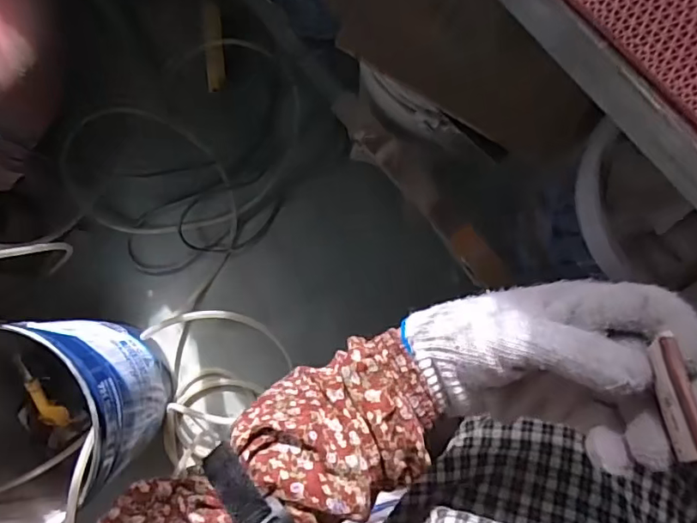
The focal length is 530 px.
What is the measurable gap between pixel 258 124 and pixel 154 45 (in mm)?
216

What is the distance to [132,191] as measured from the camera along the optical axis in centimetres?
93.5

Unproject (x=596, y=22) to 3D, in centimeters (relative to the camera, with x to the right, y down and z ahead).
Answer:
(12.3, -11.9, 28.0)

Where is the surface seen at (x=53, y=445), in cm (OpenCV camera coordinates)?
(-51.1, 31.9, 87.8)

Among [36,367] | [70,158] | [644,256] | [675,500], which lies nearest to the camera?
[675,500]

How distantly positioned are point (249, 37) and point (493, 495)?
78.2cm

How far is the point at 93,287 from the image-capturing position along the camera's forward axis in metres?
0.963

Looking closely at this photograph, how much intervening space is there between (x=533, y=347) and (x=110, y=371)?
0.618 metres

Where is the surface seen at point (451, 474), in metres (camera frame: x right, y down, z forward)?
(0.082, 0.172, 0.443)

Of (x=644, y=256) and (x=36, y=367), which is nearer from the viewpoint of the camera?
(x=644, y=256)

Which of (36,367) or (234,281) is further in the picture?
(234,281)

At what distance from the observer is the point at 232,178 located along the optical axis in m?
0.953

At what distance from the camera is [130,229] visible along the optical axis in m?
0.948

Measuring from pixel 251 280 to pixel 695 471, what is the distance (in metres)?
0.709

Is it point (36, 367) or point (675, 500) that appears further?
point (36, 367)

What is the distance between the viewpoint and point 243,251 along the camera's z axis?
980 mm

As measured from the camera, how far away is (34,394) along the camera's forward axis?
0.793 metres

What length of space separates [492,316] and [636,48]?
0.495ft

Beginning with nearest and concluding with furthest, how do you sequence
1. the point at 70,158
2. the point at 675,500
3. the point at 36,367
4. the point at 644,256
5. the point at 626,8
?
the point at 626,8 → the point at 675,500 → the point at 644,256 → the point at 36,367 → the point at 70,158

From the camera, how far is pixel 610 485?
1.359ft

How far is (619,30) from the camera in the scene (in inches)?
11.01

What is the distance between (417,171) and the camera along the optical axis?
2.596 feet

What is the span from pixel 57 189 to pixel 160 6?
387 millimetres
